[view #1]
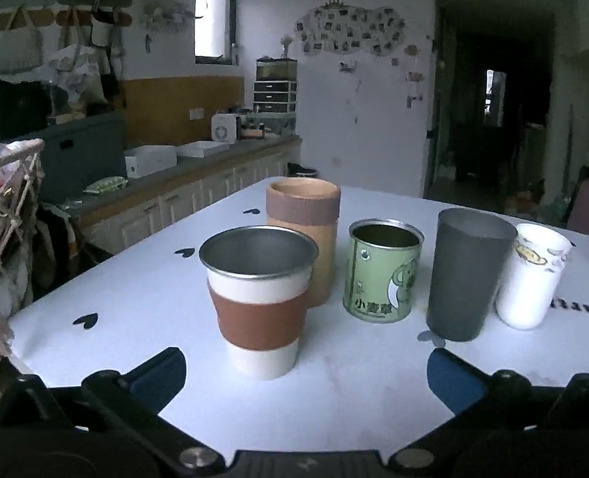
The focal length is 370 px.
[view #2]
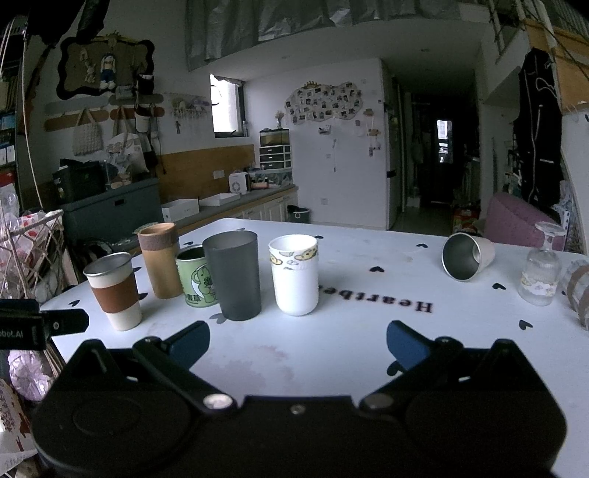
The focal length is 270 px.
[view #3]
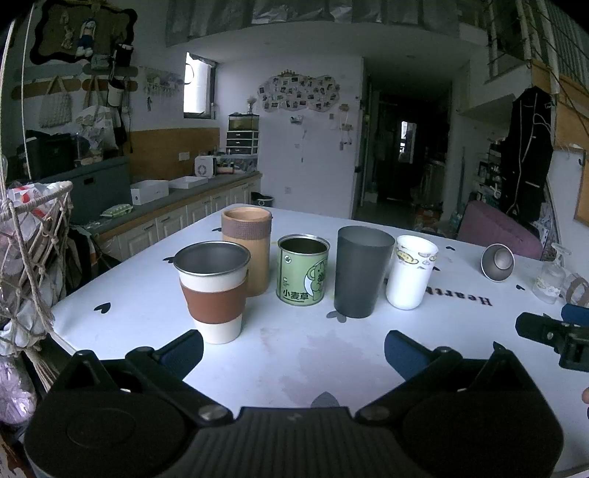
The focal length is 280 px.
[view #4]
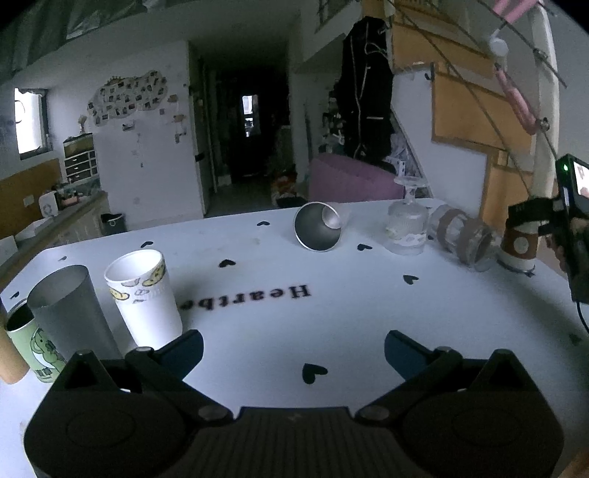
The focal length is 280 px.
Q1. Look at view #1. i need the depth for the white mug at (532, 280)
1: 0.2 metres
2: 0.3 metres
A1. 2

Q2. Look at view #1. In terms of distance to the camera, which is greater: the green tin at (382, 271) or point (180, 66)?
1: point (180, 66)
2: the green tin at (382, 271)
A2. 1

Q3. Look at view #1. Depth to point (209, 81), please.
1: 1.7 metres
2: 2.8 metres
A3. 2

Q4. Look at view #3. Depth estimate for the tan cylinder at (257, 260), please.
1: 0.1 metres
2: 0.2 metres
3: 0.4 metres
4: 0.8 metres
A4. 3

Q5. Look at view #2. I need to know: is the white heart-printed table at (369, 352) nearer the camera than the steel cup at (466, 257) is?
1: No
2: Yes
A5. 2

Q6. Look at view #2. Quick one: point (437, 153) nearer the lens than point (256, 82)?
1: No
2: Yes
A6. 1

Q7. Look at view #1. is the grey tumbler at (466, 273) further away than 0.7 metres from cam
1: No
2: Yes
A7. 1

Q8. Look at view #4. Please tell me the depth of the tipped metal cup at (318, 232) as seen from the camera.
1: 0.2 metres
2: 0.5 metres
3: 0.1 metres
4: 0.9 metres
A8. 2

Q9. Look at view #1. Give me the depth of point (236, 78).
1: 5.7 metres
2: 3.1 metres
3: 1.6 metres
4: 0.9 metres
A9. 2

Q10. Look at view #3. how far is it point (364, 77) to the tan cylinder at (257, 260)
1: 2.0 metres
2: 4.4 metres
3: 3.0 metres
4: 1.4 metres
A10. 3

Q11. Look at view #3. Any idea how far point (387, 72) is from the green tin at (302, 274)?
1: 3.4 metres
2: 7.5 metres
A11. 1

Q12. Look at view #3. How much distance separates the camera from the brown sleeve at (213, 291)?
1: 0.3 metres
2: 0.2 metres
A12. 1

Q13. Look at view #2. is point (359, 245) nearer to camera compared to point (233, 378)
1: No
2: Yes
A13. 1

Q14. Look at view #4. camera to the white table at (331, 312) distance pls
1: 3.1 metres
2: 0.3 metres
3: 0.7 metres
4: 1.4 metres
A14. 2

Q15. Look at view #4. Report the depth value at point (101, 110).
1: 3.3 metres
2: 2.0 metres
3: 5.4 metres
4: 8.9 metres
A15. 2

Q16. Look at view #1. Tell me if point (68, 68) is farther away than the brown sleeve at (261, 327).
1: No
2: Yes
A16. 2

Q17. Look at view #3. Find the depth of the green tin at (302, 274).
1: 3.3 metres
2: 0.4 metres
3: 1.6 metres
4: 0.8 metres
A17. 2

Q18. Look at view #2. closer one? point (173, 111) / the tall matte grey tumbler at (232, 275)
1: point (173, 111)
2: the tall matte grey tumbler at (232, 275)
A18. 2

